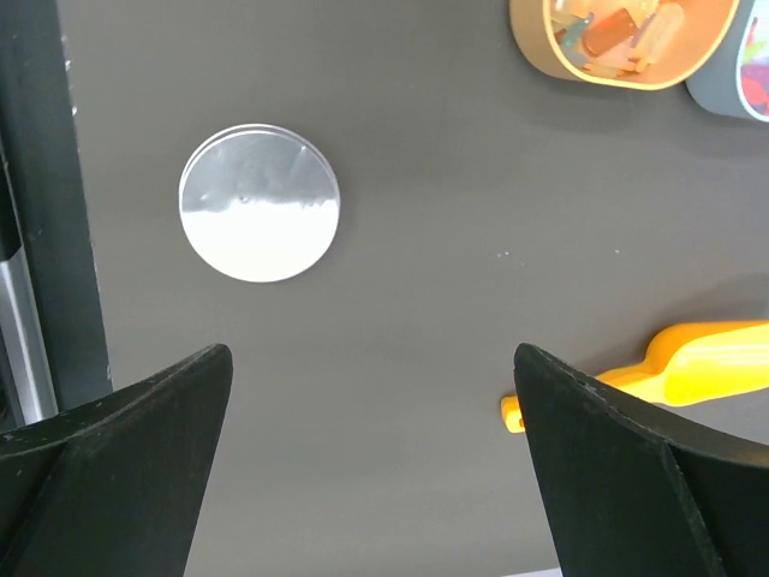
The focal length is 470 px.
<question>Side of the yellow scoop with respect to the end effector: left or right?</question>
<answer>right</answer>
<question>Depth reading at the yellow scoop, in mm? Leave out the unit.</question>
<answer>325</answer>
